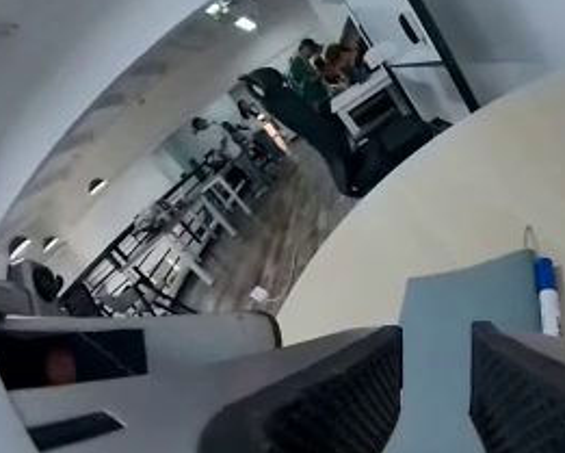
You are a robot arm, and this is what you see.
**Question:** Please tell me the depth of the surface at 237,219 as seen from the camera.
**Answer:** around 5.699m

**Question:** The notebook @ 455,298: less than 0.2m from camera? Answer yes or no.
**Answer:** no

